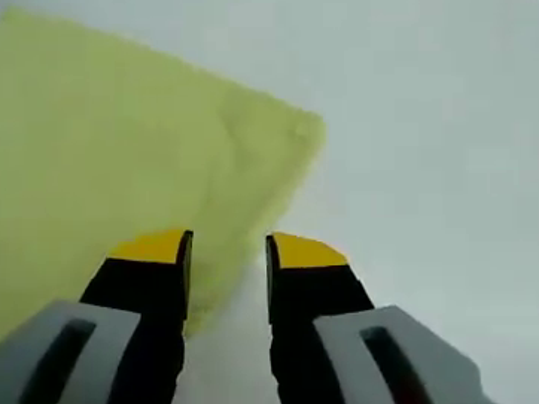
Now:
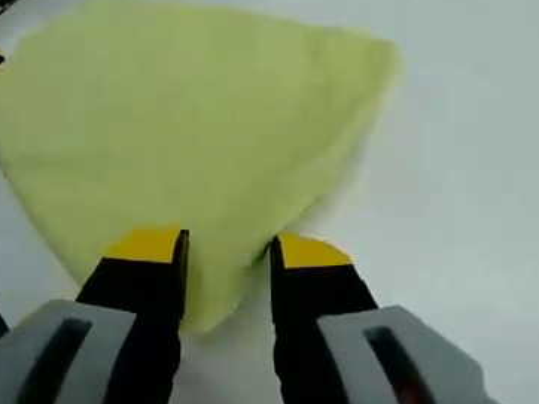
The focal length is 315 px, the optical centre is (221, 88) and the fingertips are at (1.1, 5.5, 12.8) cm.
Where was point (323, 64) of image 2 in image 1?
[242, 134]
